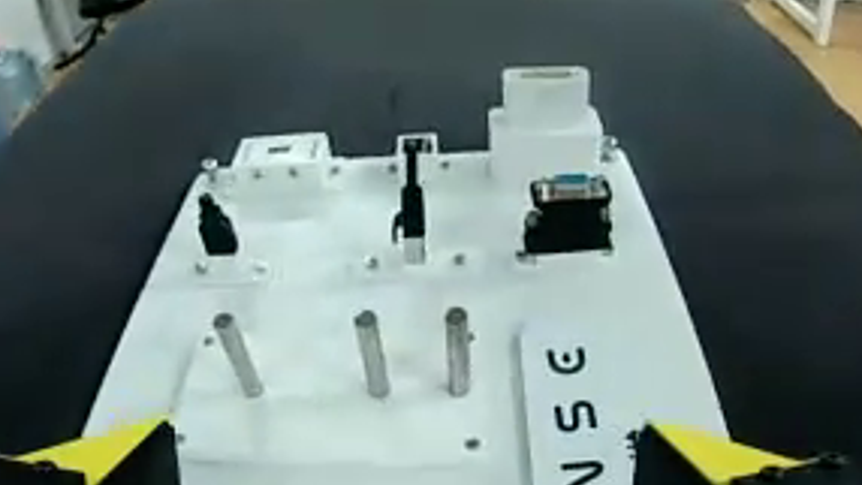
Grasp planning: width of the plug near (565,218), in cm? roughly 3.6 centimetres
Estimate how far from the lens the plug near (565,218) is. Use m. 0.267 metres.
